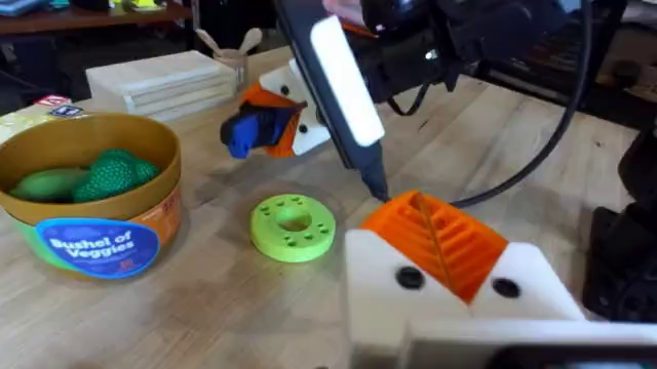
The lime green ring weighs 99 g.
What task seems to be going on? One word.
Manipulation

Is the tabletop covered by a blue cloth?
No, it's bare wood.

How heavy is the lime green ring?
99 g

What distance separates the green disc at <295, 226> from the greens at <113, 171>? Use a full sentence.
A string stretched from the green disc at <295, 226> to the greens at <113, 171> would measure 18.4 cm.

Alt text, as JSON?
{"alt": "Robot grippers with orange fingertips over a wooden table with a lime green ring and a tub of toy vegetables"}

